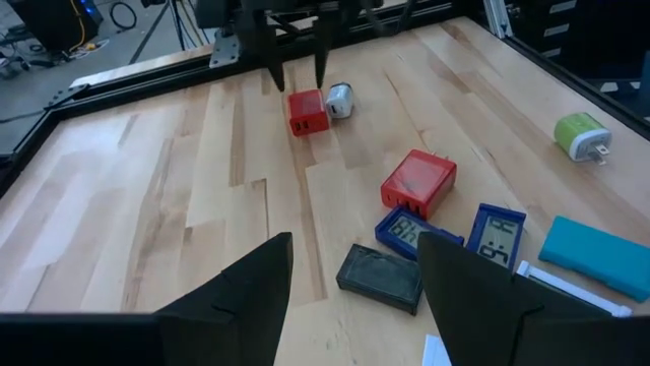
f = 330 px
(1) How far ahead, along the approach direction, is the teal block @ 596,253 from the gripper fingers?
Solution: 0.099 m
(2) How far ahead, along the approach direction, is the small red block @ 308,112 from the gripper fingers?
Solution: 0.302 m
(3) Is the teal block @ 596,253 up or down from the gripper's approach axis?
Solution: down
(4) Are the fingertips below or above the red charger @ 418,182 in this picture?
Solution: below
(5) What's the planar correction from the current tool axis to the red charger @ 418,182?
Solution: 0.068 m to the right, 0.038 m down
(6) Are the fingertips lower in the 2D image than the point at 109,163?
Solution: yes
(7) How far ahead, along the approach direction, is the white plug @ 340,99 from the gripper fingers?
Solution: 0.312 m
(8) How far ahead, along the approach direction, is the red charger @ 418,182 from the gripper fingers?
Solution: 0.171 m
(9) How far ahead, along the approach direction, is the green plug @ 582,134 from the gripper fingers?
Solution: 0.187 m
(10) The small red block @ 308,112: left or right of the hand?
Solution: left
